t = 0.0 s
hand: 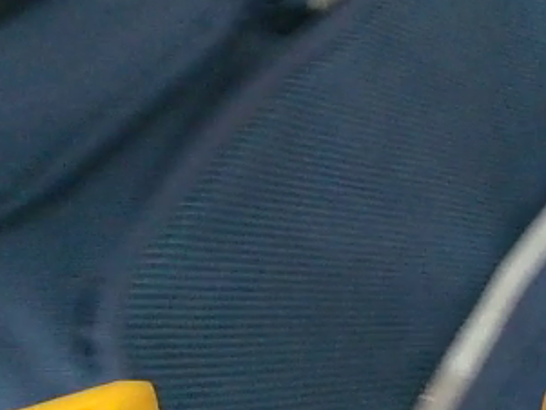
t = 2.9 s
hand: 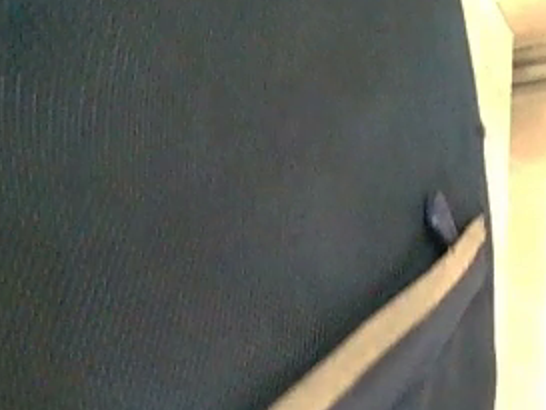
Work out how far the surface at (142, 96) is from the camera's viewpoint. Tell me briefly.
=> 5.5 in, roughly.
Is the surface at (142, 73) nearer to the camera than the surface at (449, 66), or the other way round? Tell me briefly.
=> The surface at (142, 73), I think.
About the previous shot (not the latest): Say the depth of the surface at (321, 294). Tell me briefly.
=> The camera is 7.5 in from the surface at (321, 294).
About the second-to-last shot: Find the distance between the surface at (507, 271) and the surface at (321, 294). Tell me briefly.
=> 3.0 in or so.
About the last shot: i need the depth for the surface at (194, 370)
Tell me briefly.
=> About 5.8 in from the camera.
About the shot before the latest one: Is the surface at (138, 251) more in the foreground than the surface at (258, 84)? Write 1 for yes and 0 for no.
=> 1
